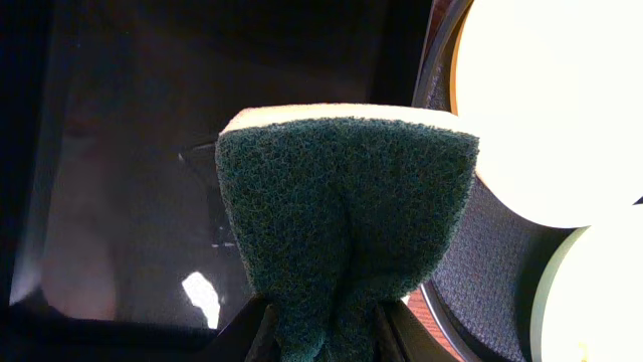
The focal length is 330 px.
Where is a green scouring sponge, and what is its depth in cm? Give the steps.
Position in the image: (347, 175)
Endpoints: (233, 231), (451, 234)
Apparent size = √((451 − 233)² + (234 − 231)²) = 218 px
True size ≈ 5.2 cm
Distance from the camera = focal length × true size ÷ apparent size = 330 × 5.2 ÷ 218 = 7.9 cm
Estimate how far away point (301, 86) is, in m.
0.191
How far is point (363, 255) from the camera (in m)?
0.082
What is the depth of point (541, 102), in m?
0.217
